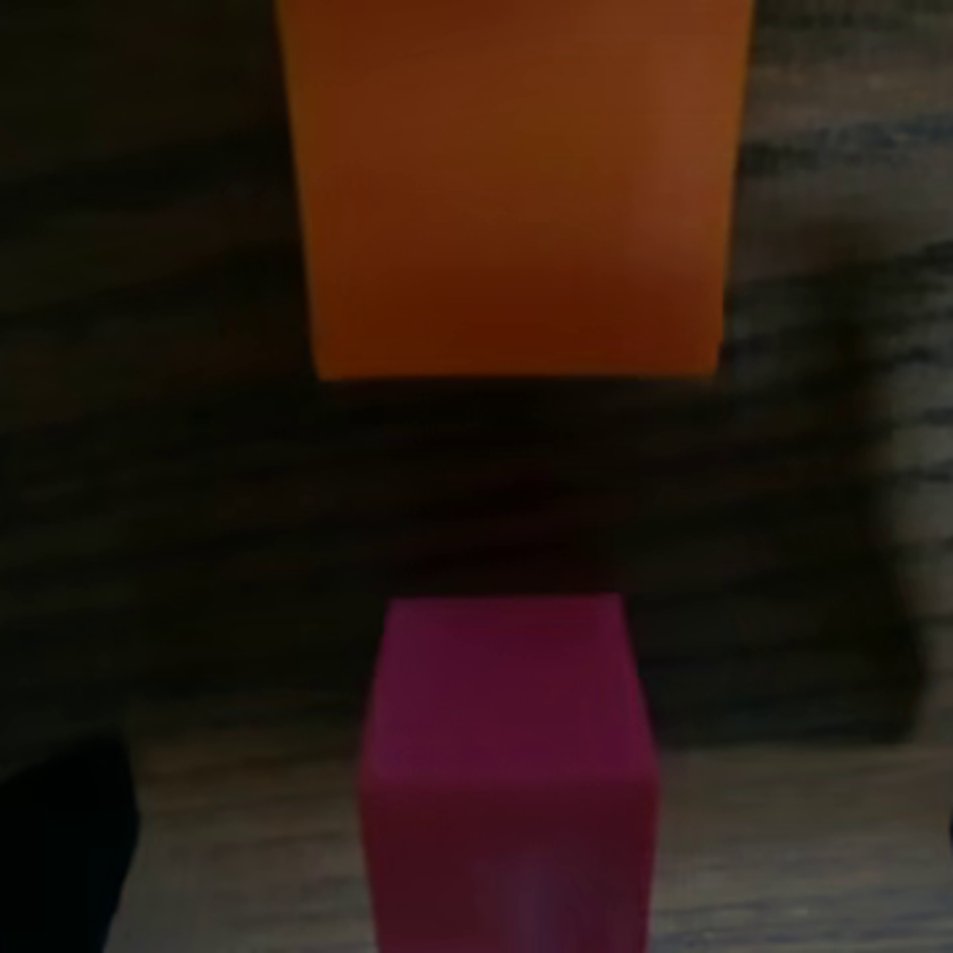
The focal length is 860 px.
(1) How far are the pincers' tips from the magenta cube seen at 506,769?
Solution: 2.9 cm.
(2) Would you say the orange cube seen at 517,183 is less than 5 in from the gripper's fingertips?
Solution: Yes.
